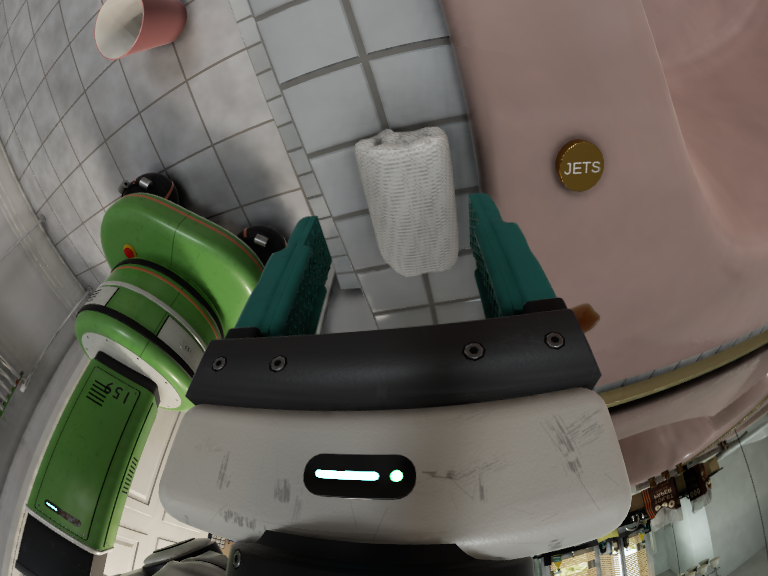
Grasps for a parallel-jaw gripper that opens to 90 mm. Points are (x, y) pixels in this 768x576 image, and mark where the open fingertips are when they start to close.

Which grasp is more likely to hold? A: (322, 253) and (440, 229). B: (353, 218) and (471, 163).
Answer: B

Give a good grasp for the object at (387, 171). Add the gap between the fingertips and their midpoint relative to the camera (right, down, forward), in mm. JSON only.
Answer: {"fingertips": [[355, 206], [467, 188]], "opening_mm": 74, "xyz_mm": [17, -59, 195]}

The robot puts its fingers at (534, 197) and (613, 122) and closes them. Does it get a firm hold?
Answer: Yes

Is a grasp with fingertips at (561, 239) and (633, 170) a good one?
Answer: No

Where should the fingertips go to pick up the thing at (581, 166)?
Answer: [[555, 197], [599, 130]]

